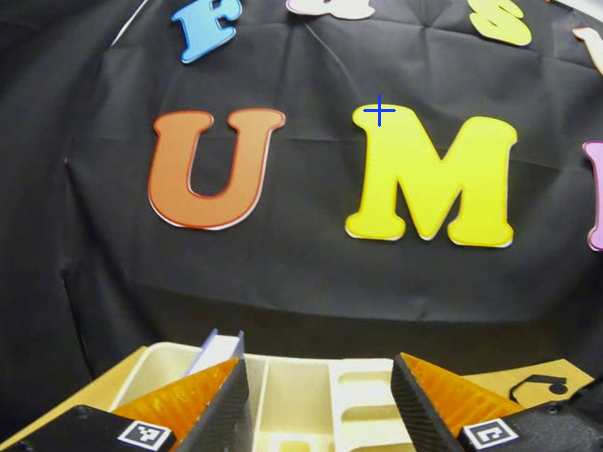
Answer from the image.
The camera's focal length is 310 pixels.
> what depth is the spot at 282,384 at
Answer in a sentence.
The spot at 282,384 lies at roughly 327 millimeters from the camera.
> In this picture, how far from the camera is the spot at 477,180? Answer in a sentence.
The spot at 477,180 sits 495 millimeters from the camera.
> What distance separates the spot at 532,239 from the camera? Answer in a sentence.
In camera coordinates, the spot at 532,239 has a depth of 465 millimeters.
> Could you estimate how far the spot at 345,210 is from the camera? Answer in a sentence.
The photo places the spot at 345,210 at a depth of 534 millimeters.
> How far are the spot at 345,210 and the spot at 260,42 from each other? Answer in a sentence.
Going straight from the spot at 345,210 to the spot at 260,42 covers 479 millimeters.
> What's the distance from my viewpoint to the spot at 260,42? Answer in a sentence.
Seen from the camera, the spot at 260,42 lies at a depth of 550 millimeters.
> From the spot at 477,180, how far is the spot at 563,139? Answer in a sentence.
The 3D distance between the spot at 477,180 and the spot at 563,139 comes to 261 millimeters.
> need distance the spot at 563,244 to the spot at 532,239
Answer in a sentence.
Between the spot at 563,244 and the spot at 532,239, the distance is 78 millimeters.
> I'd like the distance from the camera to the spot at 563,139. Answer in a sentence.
Looking through the camera, the spot at 563,139 is about 425 millimeters away.
